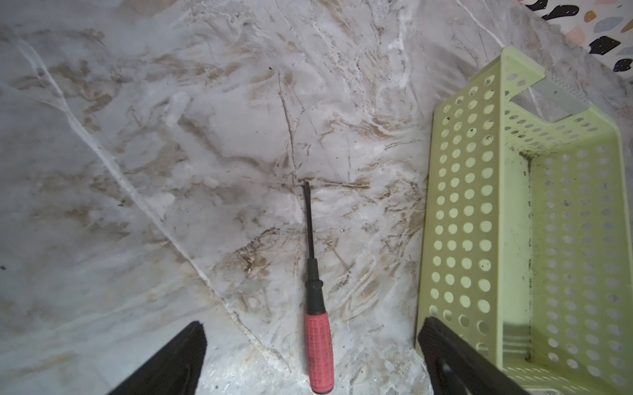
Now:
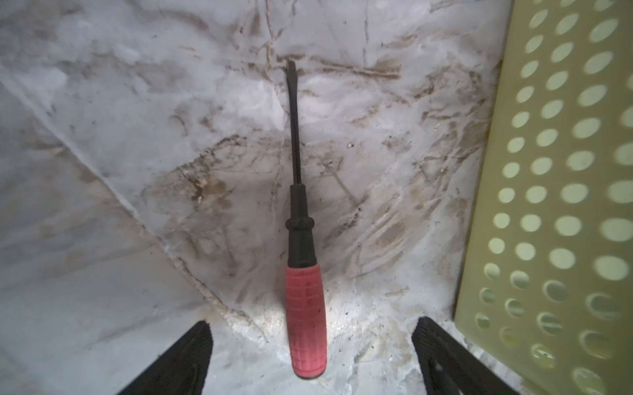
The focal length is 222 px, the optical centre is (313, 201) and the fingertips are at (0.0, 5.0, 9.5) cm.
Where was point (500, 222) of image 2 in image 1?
[435, 278]
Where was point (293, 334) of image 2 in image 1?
[312, 361]
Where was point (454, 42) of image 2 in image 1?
[399, 165]
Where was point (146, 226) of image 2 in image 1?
[214, 290]
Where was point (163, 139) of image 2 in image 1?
[229, 232]
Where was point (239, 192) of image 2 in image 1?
[274, 264]
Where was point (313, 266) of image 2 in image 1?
[323, 312]
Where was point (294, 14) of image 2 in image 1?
[308, 154]
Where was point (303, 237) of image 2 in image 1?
[318, 292]
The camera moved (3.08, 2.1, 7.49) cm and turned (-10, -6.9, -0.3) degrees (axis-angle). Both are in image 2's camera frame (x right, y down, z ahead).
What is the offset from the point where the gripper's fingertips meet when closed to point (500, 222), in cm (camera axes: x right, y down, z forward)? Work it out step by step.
Same point in image 1: (435, 278)
Lens distortion: small
Without the rotation = (435, 278) rotated by (10, 6.9, 0.3) degrees = (465, 241)
Disparity in x = 465 - 500 = -35 px
Pixels from centre = 465 - 313 = 152 px
Depth = (focal length × move right - pixels from centre × move ahead) / disparity = (222 × 3.08 - 152 × 7.49) / (-35) = (683.76 - 1138.48) / (-35) = -454.72 / (-35) = 13.0 cm
Right of the camera = (x - centre x) × depth / focal length = (500 - 313) × 13.0 / 222 = 11.0 cm
Down from the camera = (y - centre y) × depth / focal length = (222 - 201) × 13.0 / 222 = 1.2 cm
From the fingertips = (right, down, depth) - fingertips = (11.0, 1.2, 13.0) - (0.0, 5.0, 9.5) = (11.0, -3.8, 3.5) cm
Between the fingers? no
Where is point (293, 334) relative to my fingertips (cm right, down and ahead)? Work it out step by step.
Same point in image 1: (312, 361)
Lens distortion: small
Without the rotation = (312, 361) rotated by (10, 6.9, 0.3) degrees = (337, 309)
Disparity in x = 337 - 293 = 44 px
Pixels from centre = 337 - 313 = 24 px
Depth = (focal length × move right - pixels from centre × move ahead) / disparity = (222 × 3.08 - 24 × 7.49) / 44 = (683.76 - 179.76) / 44 = 504 / 44 = 11.5 cm
Right of the camera ≈ -1.0 cm
Down from the camera ≈ 6.4 cm
From the fingertips = (right, down, depth) - fingertips = (-1.0, 6.4, 11.5) - (0.0, 5.0, 9.5) = (-1.0, 1.4, 2.0) cm
Between the fingers? no
